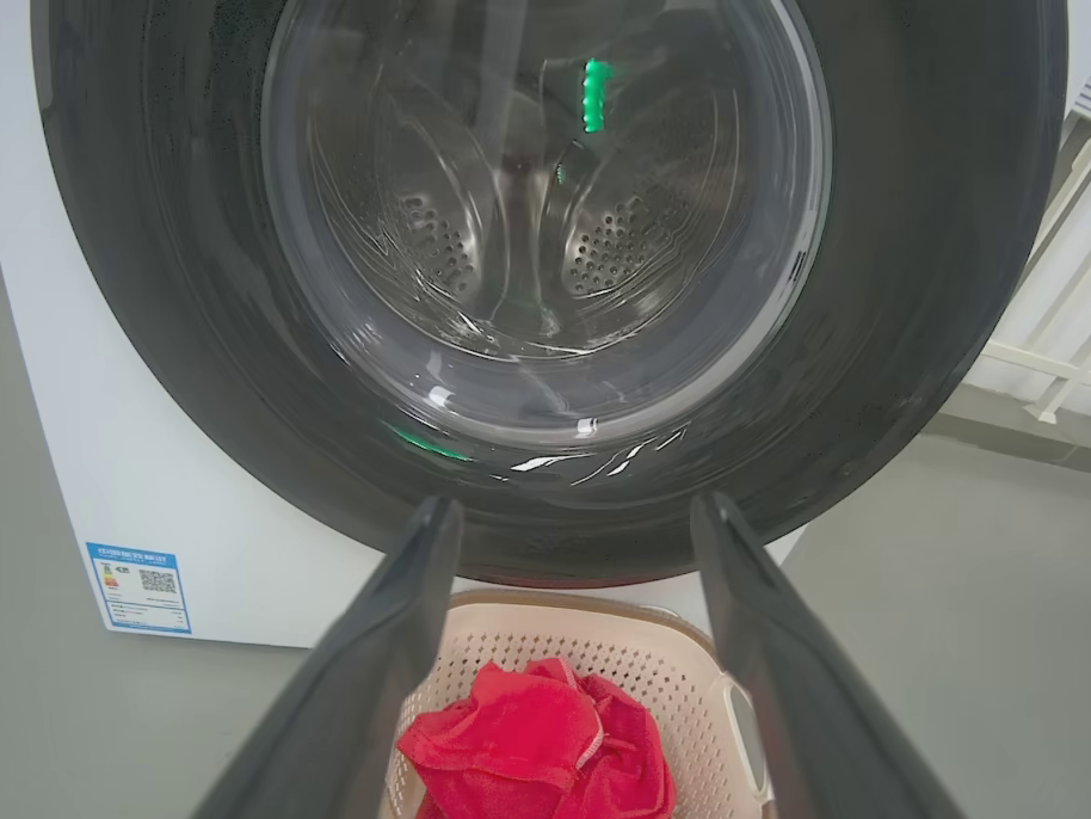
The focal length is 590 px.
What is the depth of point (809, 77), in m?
0.310
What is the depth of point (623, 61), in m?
0.320
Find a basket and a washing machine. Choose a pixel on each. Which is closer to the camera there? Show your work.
Basket: at (630, 642), depth ~ 52.9 cm
Washing machine: at (556, 260), depth ~ 39.3 cm
Compare the depths: 39.3 < 52.9
Answer: washing machine
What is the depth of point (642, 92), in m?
0.331
